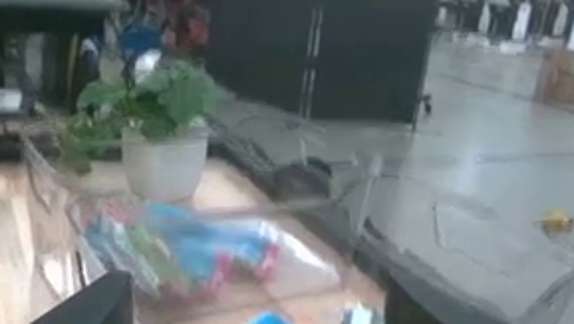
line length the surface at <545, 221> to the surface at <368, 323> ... 290 cm
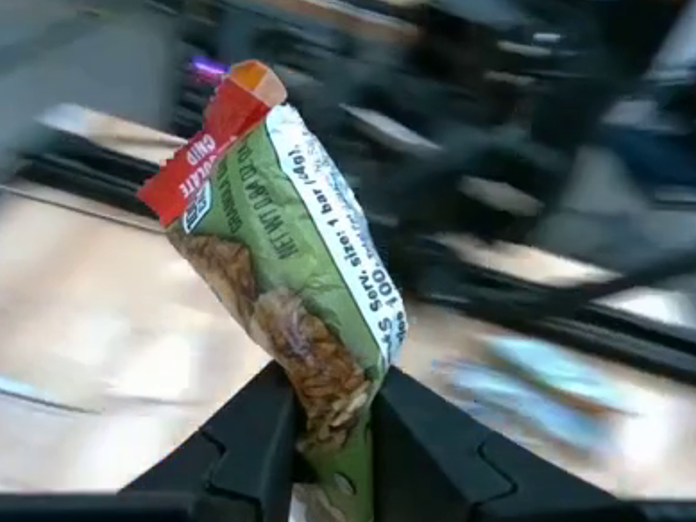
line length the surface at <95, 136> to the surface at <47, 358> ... 34 cm
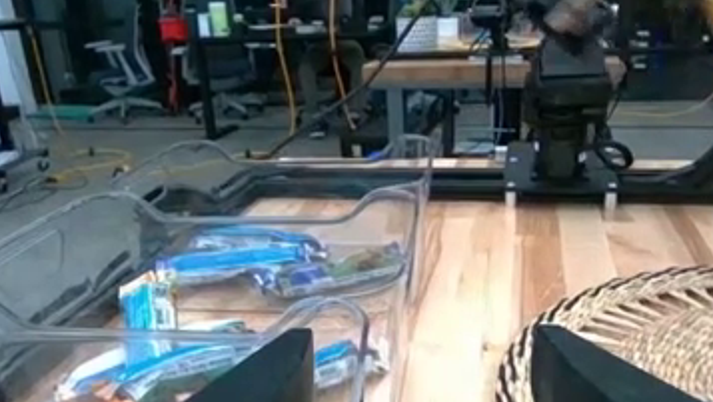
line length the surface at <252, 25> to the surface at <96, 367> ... 409 cm
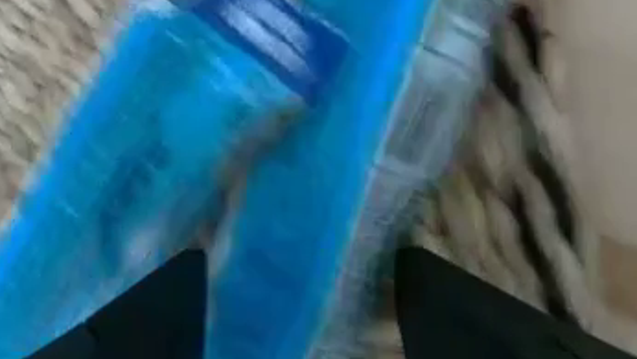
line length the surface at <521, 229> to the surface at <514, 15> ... 4 cm
